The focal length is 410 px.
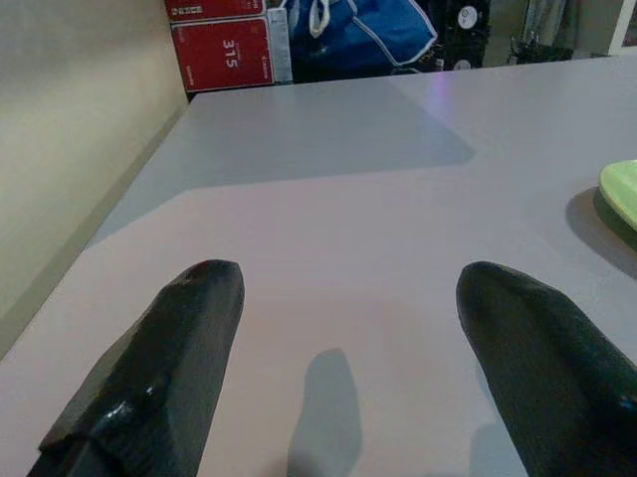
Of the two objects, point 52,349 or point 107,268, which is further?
point 107,268

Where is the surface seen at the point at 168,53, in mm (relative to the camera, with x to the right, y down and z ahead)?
(-239, -291, 630)

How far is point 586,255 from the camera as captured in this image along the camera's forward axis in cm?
22.1

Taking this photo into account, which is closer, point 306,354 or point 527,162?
point 306,354

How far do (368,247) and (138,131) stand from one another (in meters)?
0.365

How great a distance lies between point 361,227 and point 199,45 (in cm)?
55.8

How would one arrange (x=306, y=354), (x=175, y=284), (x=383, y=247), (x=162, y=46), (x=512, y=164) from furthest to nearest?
(x=162, y=46)
(x=512, y=164)
(x=383, y=247)
(x=306, y=354)
(x=175, y=284)

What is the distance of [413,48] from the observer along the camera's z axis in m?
0.774

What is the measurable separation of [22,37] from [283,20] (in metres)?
0.474

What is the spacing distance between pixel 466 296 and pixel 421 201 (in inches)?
7.68

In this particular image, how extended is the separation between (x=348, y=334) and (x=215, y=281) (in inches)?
4.30

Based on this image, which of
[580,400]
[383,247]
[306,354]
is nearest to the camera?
[580,400]

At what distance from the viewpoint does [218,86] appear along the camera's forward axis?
0.701 m

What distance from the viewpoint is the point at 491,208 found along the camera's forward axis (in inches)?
10.72

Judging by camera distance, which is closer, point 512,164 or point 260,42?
point 512,164

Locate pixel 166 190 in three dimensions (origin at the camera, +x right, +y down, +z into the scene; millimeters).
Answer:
(-129, -41, 336)

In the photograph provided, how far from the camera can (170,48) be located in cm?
64.4

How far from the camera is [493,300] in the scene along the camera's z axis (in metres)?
0.087

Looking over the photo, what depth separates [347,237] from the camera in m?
0.254

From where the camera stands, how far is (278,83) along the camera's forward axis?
0.723 m

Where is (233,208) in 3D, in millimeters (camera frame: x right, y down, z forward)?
(-66, -23, 301)

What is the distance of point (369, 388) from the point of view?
0.159 metres

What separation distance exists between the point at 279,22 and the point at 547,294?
71.8 centimetres
